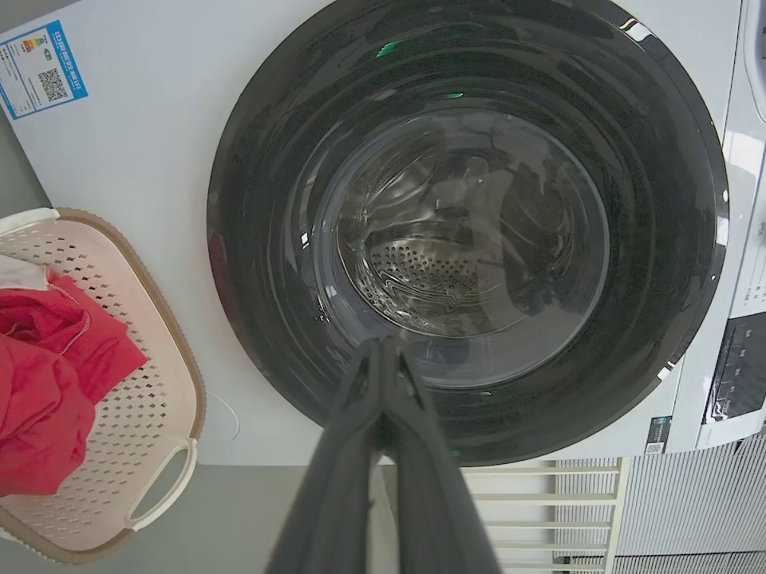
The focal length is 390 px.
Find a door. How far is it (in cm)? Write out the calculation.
Pixel: (266, 206)
Endpoints: (208, 233), (715, 233)
Size in pixels = 715 - 208 = 507 px
Physical size ≈ 42.8 cm
Distance = focal length * physical size / size in pixels = 390 * 42.8 / 507 = 32.9 cm
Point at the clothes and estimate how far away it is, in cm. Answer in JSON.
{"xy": [28, 383], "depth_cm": 26.2}
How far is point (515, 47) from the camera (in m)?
0.278
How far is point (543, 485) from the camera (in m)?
1.323
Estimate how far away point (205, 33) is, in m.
0.317
